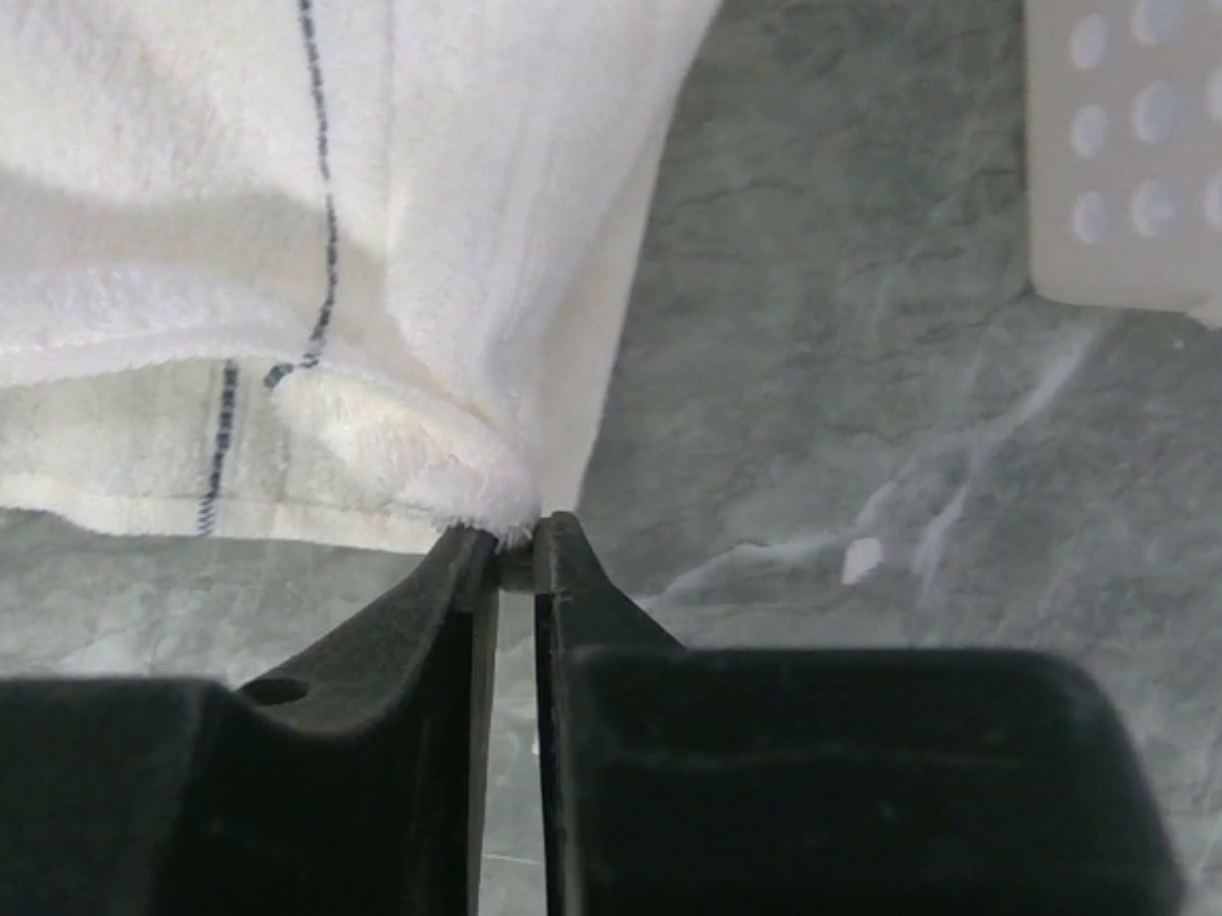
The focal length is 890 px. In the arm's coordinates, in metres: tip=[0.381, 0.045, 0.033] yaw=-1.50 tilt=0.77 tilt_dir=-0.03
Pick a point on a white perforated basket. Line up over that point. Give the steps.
White perforated basket: pixel (1220, 109)
Spot straight below the gripper: (514, 499)
Gap right in the image ≈ 0.098 m
Gap up in the image ≈ 0.064 m
Image right, in the arm's axes = (cos(yaw), sin(yaw)) = (cos(-1.50), sin(-1.50)) = (0.071, -0.997)
Image up, in the arm's axes = (-sin(yaw), cos(yaw)) = (0.997, 0.071)
Move = gap right × image right + gap up × image up = 0.098 × (0.071, -0.997) + 0.064 × (0.997, 0.071) = (0.071, -0.093) m
New position = tip + move = (0.381, 0.045) + (0.071, -0.093) = (0.452, -0.048) m
Distance to move = √(0.071² + (-0.093)²) = 0.117 m
Lined up to begin with (within 0.02 m)? 0.117 ≥ 0.02, so no
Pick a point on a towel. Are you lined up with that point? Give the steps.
Towel: pixel (161, 206)
Spot straight below the gripper: (514, 499)
Gap right in the image ≈ -0.061 m
Gap up in the image ≈ 0.054 m
Image right, in the arm's axes = (cos(yaw), sin(yaw)) = (cos(-1.50), sin(-1.50)) = (0.071, -0.997)
Image up, in the arm's axes = (-sin(yaw), cos(yaw)) = (0.997, 0.071)
Move = gap right × image right + gap up × image up = -0.061 × (0.071, -0.997) + 0.054 × (0.997, 0.071) = (0.050, 0.065) m
New position = tip + move = (0.381, 0.045) + (0.050, 0.065) = (0.431, 0.110) m
Distance to move = √(0.050² + 0.065²) = 0.082 m
Lined up (within 0.02 m)? 0.082 ≥ 0.02, so no
